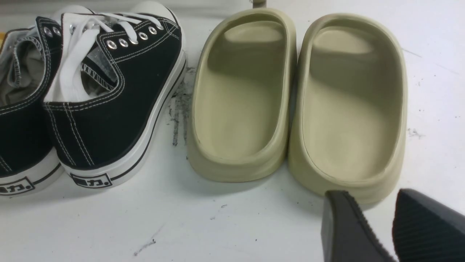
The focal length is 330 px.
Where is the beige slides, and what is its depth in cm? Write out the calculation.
Position in the image: (300, 99)
Endpoints: (296, 104), (406, 117)
Span in the image = √((406 − 296)² + (117 − 104)²) = 111 px
Physical span ≈ 9.9 cm
Depth = focal length × physical span ÷ span in the image = 330 × 9.9 ÷ 111 = 29.4 cm
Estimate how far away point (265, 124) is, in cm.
32.8
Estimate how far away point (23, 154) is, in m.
0.294
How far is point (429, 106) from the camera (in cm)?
35.4
